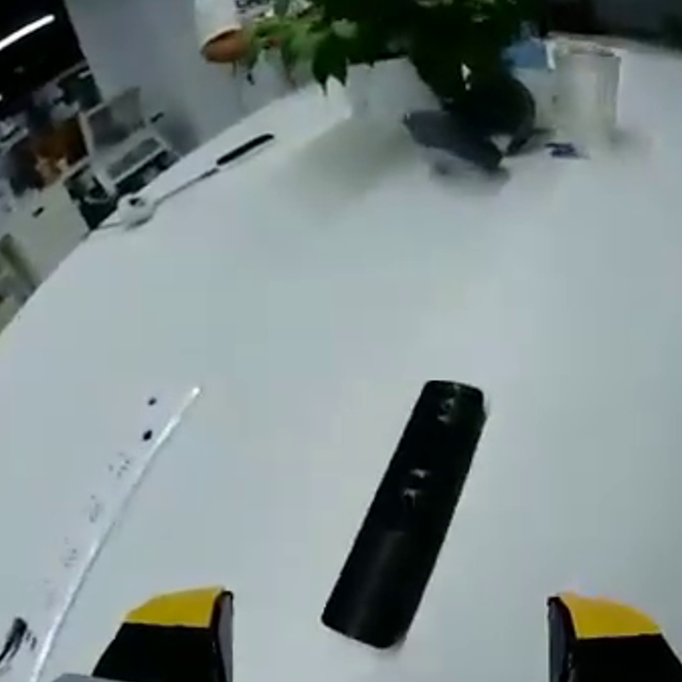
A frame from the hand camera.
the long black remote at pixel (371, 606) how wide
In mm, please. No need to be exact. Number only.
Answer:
40
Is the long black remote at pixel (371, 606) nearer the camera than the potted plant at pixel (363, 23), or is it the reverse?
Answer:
long black remote
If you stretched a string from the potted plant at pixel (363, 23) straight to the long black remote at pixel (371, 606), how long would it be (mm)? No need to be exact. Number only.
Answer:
542
